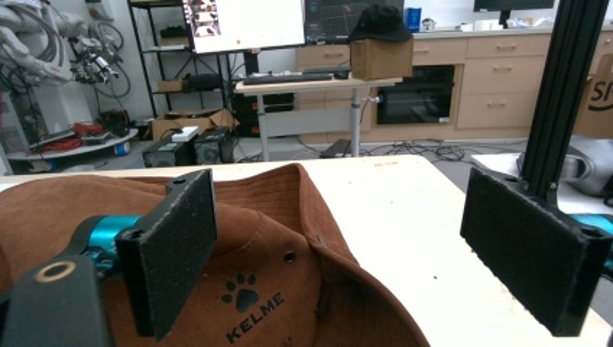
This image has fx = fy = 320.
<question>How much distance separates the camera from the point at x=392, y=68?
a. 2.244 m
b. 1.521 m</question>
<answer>b</answer>
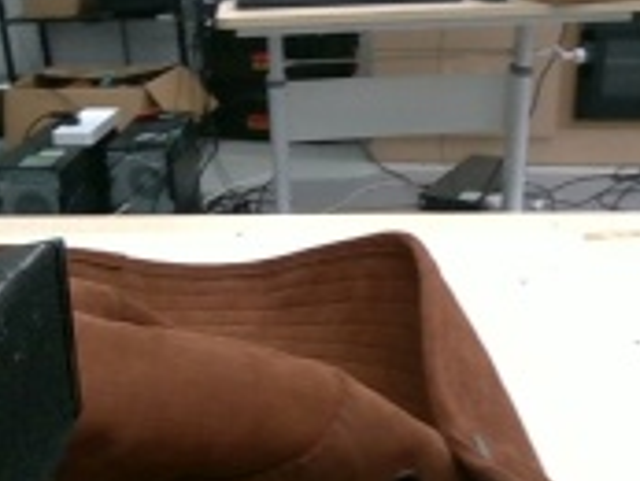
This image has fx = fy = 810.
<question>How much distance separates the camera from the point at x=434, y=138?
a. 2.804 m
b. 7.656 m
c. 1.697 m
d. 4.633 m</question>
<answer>a</answer>
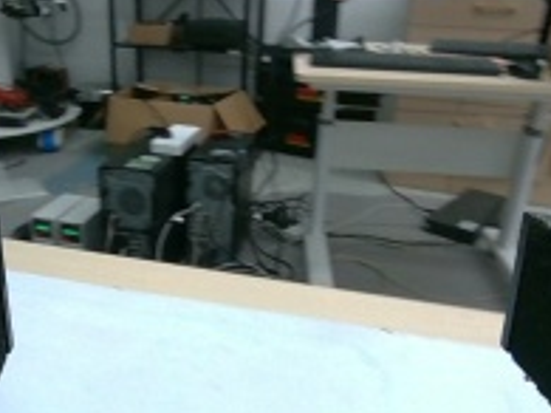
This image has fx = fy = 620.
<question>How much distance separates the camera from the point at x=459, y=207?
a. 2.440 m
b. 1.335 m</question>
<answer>a</answer>
